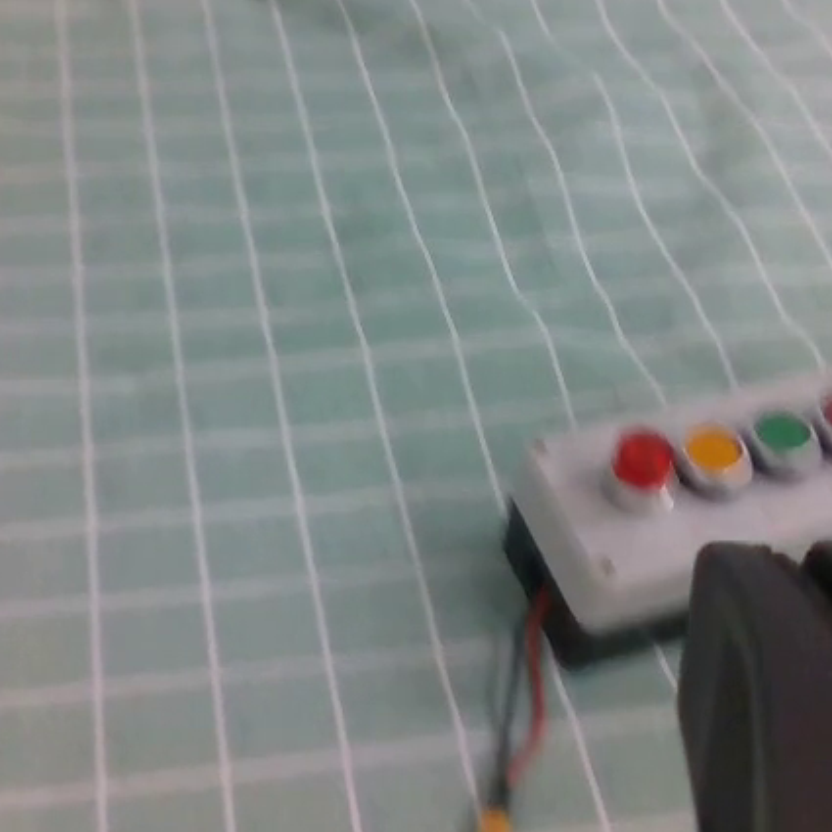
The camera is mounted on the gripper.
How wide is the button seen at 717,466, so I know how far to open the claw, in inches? 1.1 in.
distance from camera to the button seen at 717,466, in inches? 18.8 in.
